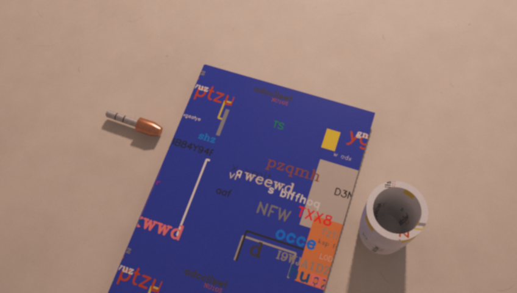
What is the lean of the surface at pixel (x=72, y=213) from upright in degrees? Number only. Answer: 90
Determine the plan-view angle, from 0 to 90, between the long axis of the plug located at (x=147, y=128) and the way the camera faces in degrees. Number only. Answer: 65
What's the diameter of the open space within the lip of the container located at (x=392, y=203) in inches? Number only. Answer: 1.3
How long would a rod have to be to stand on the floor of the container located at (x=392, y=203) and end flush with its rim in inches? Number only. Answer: 2.3
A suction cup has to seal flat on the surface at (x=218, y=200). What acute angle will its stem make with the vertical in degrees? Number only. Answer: 0
